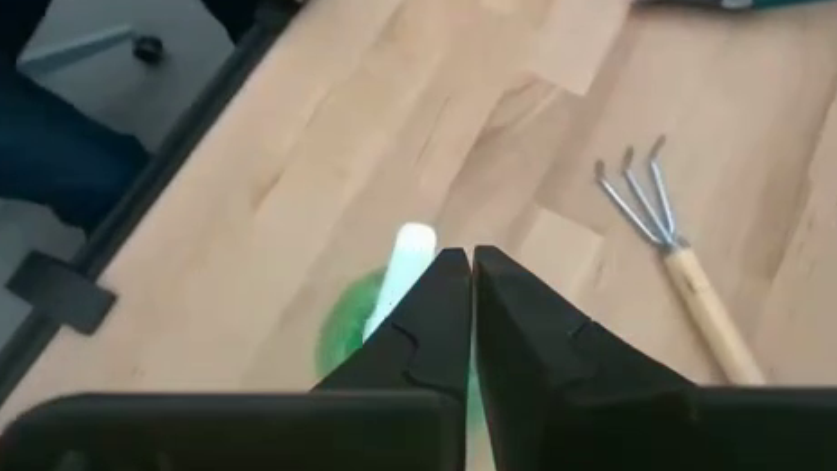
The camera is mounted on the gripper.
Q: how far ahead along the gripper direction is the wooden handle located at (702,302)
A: Estimated 16.7 centimeters.
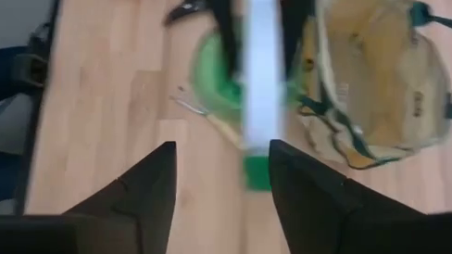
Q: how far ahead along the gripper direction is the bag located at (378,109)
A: Estimated 27.0 centimeters.
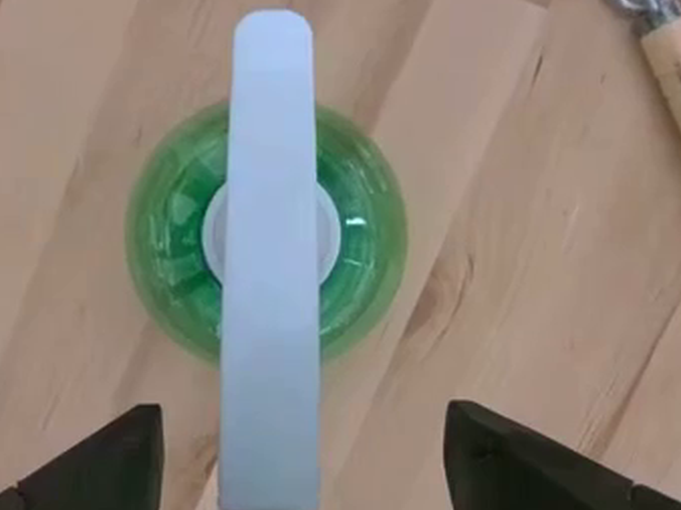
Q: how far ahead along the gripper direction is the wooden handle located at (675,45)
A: Estimated 14.7 centimeters.
